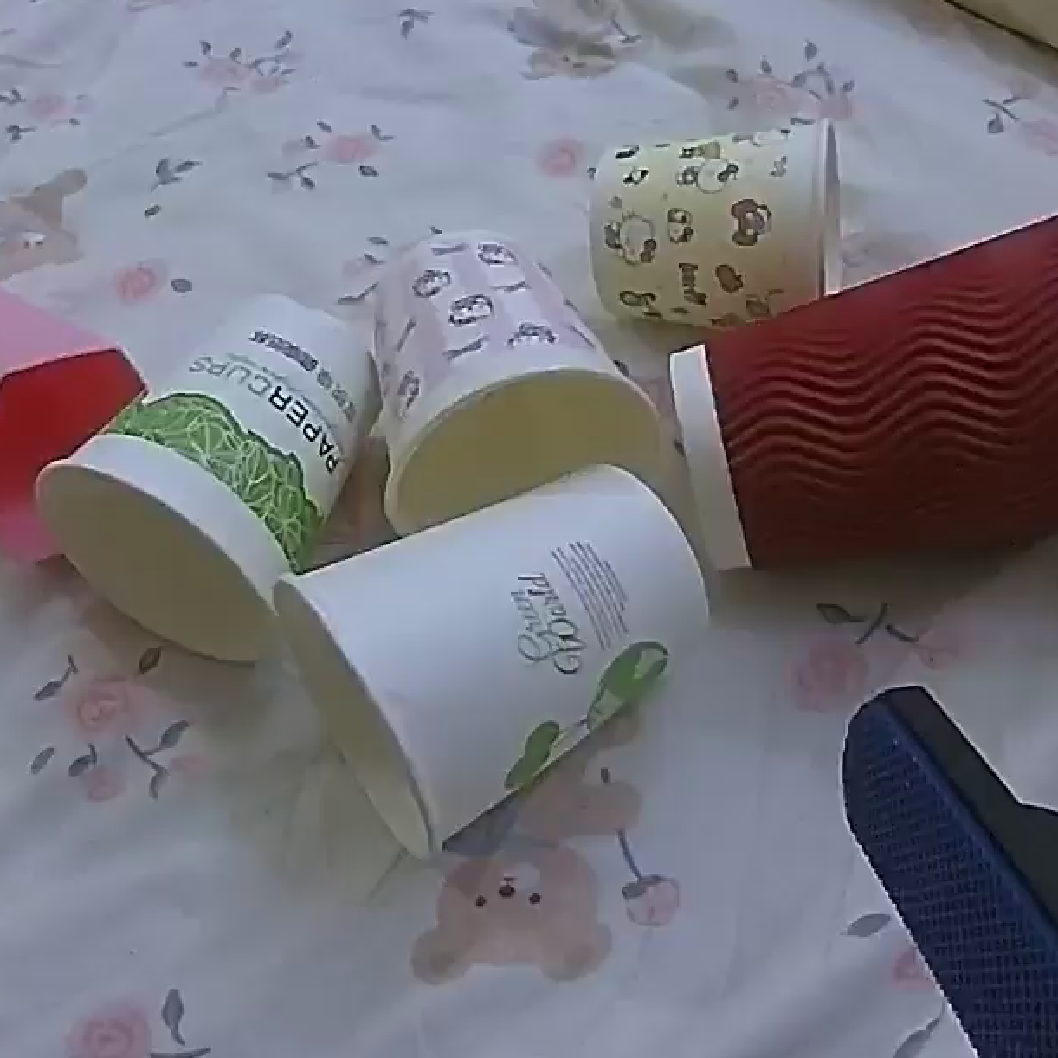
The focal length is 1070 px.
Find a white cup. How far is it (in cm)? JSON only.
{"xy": [511, 641], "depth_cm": 20.8}
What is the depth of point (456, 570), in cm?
21.6
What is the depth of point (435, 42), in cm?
45.0
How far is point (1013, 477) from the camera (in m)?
0.220
